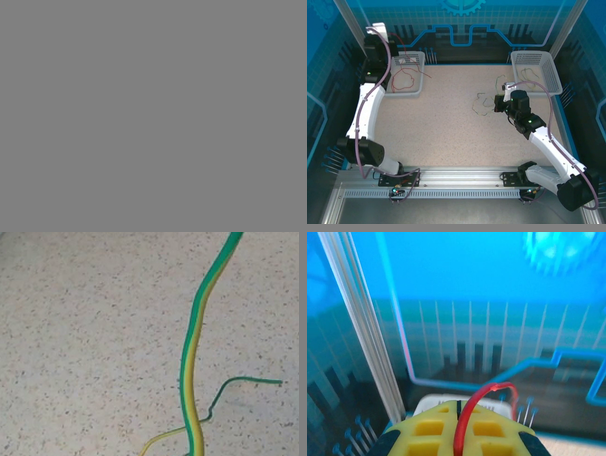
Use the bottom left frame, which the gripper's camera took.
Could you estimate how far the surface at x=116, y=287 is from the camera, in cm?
About 51.0 cm from the camera.

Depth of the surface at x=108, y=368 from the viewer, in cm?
The depth is 43.7 cm.

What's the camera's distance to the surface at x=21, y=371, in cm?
Close to 46.7 cm.

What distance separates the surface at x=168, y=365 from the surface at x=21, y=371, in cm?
About 15.8 cm.

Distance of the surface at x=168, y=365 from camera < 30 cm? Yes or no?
no

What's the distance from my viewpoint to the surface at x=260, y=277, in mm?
About 458 mm.

